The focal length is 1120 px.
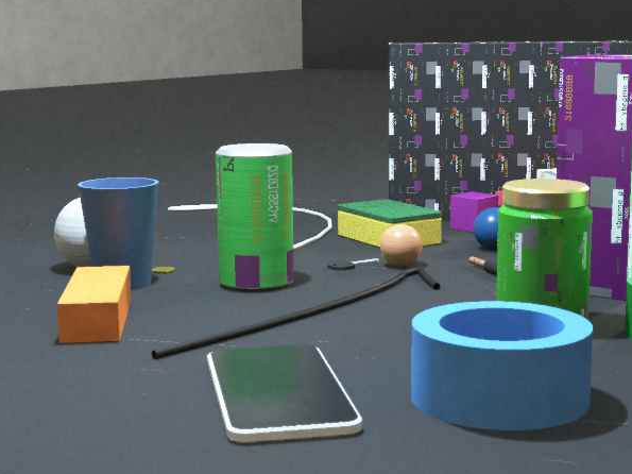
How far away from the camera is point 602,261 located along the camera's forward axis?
93.1cm

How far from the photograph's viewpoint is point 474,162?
4.210 feet

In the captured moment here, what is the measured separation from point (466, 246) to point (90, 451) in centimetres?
61.4

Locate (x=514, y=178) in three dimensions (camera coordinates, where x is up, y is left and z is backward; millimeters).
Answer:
(67, -227, -1284)

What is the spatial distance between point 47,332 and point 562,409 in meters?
0.40

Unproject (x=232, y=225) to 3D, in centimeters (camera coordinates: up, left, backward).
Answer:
(1.0, 7.2, -95.9)

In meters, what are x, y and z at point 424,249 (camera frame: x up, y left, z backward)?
(-0.012, -0.110, -1.140)

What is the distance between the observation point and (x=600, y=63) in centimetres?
90.5

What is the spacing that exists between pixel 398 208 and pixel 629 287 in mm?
391

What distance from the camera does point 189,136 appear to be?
7.374 feet

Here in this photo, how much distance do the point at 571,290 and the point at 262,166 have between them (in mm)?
281

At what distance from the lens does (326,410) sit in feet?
2.14

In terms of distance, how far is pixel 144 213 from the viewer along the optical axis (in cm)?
96.9

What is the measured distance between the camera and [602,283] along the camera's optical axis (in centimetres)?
93.4

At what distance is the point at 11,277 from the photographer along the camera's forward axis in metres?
1.03

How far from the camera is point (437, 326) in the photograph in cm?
67.8

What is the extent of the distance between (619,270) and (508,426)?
32.8 centimetres
